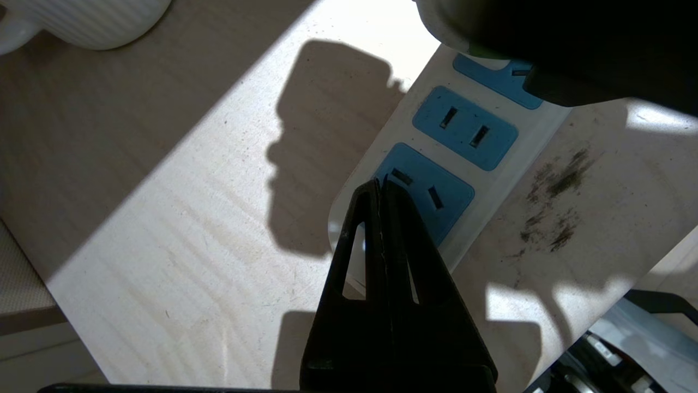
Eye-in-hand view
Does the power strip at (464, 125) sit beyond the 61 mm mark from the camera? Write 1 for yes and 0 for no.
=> 1
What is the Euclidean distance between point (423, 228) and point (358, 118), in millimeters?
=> around 92 mm
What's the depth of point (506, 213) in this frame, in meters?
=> around 0.152 m
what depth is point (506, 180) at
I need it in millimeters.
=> around 121 mm
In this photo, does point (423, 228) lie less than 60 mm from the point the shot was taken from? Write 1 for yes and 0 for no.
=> 0
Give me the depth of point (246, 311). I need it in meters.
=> around 0.178 m
